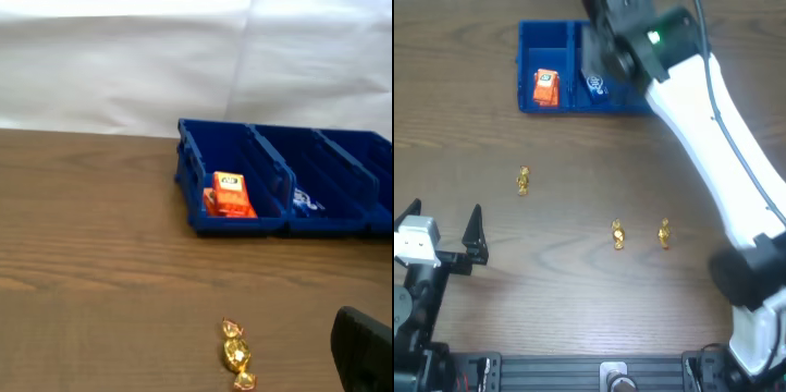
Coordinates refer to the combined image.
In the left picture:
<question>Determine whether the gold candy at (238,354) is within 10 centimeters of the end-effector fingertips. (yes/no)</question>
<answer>No</answer>
